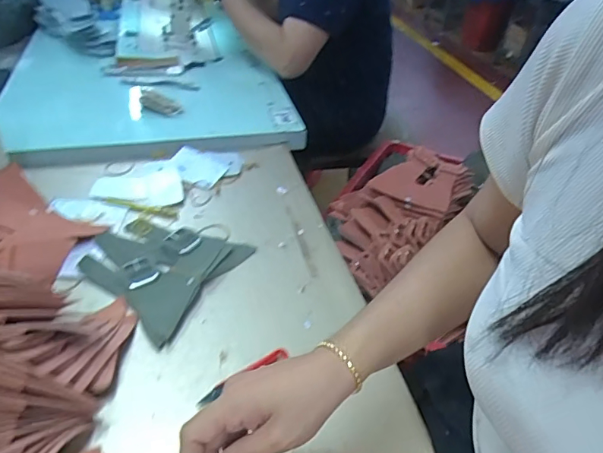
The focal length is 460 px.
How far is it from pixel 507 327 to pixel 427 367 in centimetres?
23.1

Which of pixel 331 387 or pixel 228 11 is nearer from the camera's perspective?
pixel 331 387

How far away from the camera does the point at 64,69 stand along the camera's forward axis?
3.323 feet

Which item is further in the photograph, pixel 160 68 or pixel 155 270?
pixel 160 68

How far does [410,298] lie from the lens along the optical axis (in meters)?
0.376

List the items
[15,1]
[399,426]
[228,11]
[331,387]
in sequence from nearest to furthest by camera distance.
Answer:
[331,387]
[399,426]
[228,11]
[15,1]

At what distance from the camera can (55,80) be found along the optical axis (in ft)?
3.438

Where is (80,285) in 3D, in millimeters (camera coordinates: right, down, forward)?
(-264, 70, 551)

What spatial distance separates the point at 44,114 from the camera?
1162mm

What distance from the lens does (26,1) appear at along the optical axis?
1.086m

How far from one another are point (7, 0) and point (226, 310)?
0.988 meters

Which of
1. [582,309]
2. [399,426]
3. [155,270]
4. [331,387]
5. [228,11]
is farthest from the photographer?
[228,11]

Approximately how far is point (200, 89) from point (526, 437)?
85.3 centimetres

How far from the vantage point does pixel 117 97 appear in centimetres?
115.3

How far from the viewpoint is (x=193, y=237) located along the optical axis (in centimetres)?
61.0

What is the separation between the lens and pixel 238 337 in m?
0.510

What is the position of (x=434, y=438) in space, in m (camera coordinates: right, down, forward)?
(0.124, 0.197, 0.430)

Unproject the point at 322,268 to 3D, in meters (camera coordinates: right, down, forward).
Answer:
(0.027, 0.055, 0.597)

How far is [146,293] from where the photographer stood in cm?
54.3

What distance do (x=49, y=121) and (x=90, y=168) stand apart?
23.13 inches

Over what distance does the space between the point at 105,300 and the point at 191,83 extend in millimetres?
551

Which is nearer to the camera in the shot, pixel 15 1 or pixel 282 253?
pixel 282 253

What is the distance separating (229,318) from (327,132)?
0.634 meters
